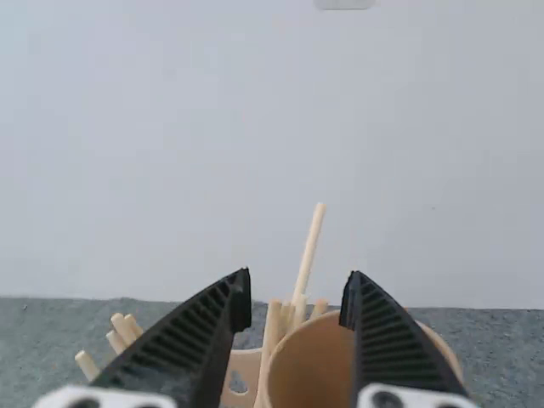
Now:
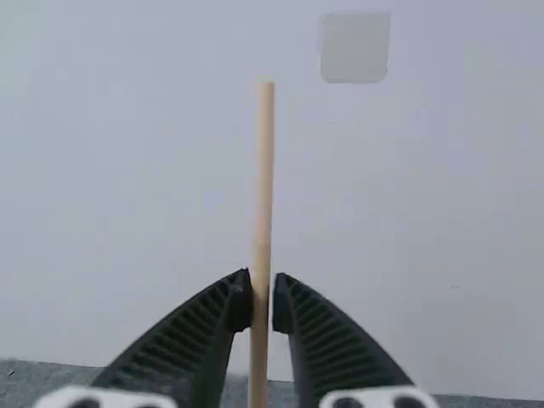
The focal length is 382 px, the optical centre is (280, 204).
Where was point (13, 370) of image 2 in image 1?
[26, 305]
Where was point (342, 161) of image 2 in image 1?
[329, 88]
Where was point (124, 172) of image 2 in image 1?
[123, 108]
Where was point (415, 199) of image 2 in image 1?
[396, 123]
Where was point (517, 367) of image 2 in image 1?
[492, 280]
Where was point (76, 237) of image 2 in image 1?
[81, 174]
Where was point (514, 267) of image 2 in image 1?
[488, 185]
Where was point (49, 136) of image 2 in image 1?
[50, 74]
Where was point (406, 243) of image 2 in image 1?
[389, 166]
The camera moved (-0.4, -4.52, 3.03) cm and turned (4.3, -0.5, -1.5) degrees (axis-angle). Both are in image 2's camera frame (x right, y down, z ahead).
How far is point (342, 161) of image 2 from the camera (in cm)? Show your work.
Match in image 1: (329, 88)
Lens distortion: small
Corrected for the turn = (329, 88) rotated by (-4.3, 0.5, 1.5) degrees = (334, 120)
Parallax in y = 120 - 161 = -41 px
Pixels from centre = 120 - 204 = -84 px
Depth = (focal length * move down - pixels from centre * move ahead) / parallax = (382 * (-4.52) - (-84) * 3.03) / (-41) = (-1726.64 - (-254.52)) / (-41) = -1472.12 / (-41) = 35.9 cm
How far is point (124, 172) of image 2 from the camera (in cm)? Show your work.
Match in image 1: (123, 108)
Lens distortion: small
Corrected for the turn = (123, 108) rotated by (-4.3, 0.5, 1.5) degrees = (132, 134)
Parallax in y = 134 - 172 = -38 px
Pixels from centre = 134 - 204 = -70 px
Depth = (focal length * move down - pixels from centre * move ahead) / parallax = (382 * (-4.52) - (-70) * 3.03) / (-38) = (-1726.64 - (-212.1)) / (-38) = -1514.54 / (-38) = 39.9 cm
